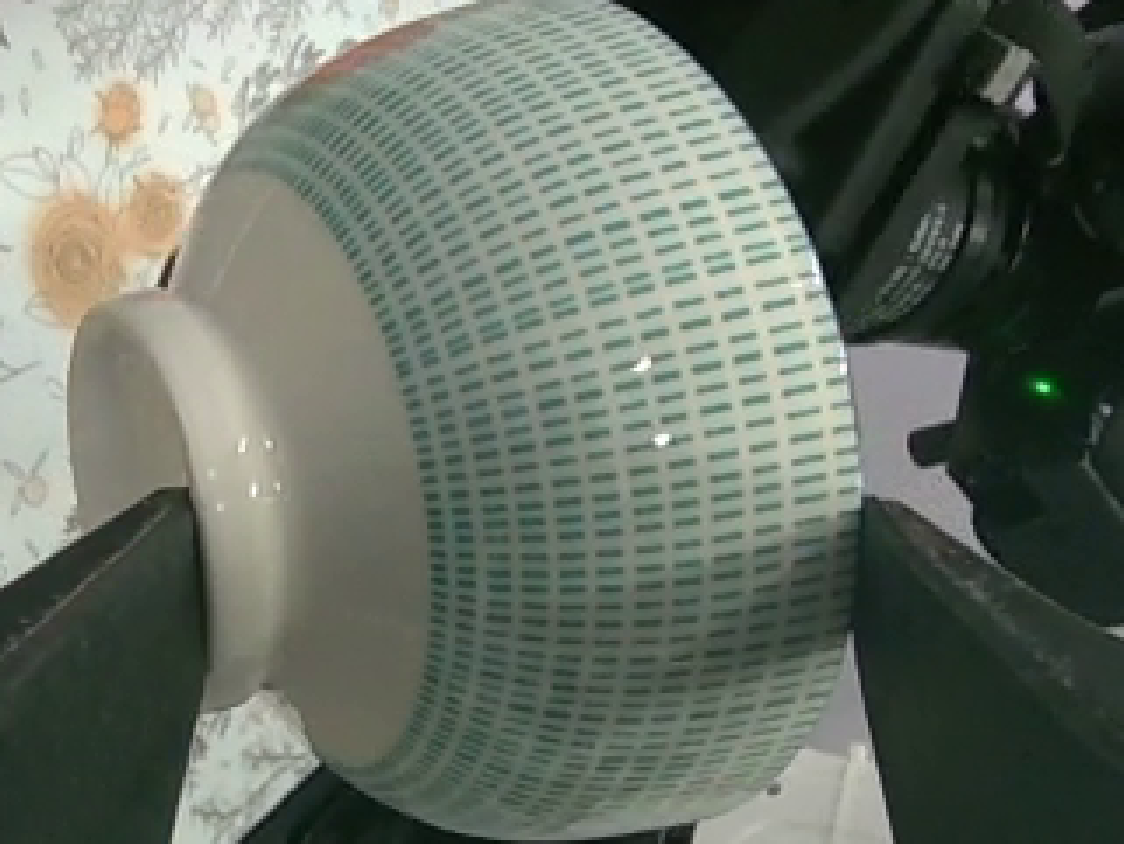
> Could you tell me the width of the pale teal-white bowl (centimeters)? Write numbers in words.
seven centimetres
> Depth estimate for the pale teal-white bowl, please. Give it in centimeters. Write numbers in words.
thirteen centimetres
